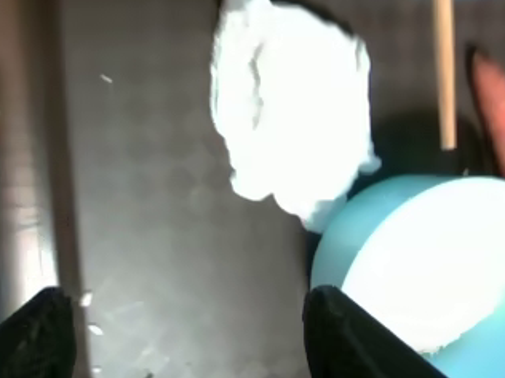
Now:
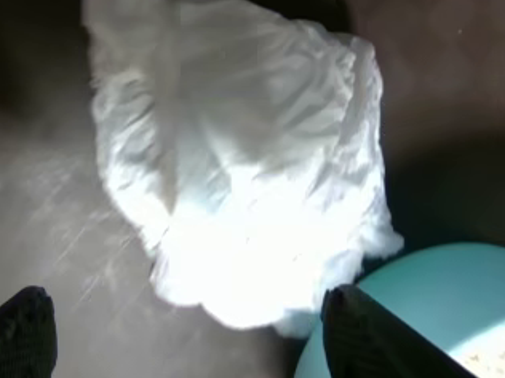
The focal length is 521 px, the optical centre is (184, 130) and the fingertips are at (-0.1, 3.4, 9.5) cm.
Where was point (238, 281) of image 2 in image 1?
[293, 176]
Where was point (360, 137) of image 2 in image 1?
[359, 90]
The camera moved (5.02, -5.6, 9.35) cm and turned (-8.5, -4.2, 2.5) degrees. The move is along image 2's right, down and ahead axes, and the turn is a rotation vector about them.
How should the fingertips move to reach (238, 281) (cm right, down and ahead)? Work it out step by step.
Match in image 1: (293, 176)
Lens distortion: small
Without the rotation = (293, 176) rotated by (8.5, 4.2, -2.5) degrees = (334, 93)
Disparity in y = 93 - 281 = -188 px
Pixels from centre = 93 - 130 = -37 px
Depth = (focal length * move down - pixels from centre * move ahead) / disparity = (521 * (-5.6) - (-37) * 9.35) / (-188) = (-2917.6 - (-345.95)) / (-188) = -2571.65 / (-188) = 13.7 cm
Right of the camera = (x - centre x) * depth / focal length = (238 - 184) * 13.7 / 521 = 1.4 cm
Down from the camera = (y - centre y) * depth / focal length = (281 - 130) * 13.7 / 521 = 4.0 cm
Offset = (right, down, depth) - fingertips = (1.4, 4.0, 13.7) - (-0.1, 3.4, 9.5) = (1.5, 0.6, 4.2) cm
Is that point where the fingertips would close? no
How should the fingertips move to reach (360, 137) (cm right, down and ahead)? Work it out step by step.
Match in image 1: (359, 90)
Lens distortion: small
Without the rotation = (359, 90) rotated by (8.5, 4.2, -2.5) degrees = (404, -1)
Disparity in y = -1 - 137 = -138 px
Pixels from centre = -1 - 130 = -131 px
Depth = (focal length * move down - pixels from centre * move ahead) / disparity = (521 * (-5.6) - (-131) * 9.35) / (-138) = (-2917.6 - (-1224.85)) / (-138) = -1692.75 / (-138) = 12.3 cm
Right of the camera = (x - centre x) * depth / focal length = (360 - 184) * 12.3 / 521 = 4.2 cm
Down from the camera = (y - centre y) * depth / focal length = (137 - 130) * 12.3 / 521 = 0.2 cm
Offset = (right, down, depth) - fingertips = (4.2, 0.2, 12.3) - (-0.1, 3.4, 9.5) = (4.3, -3.2, 2.8) cm
Is that point where the fingertips would close? no
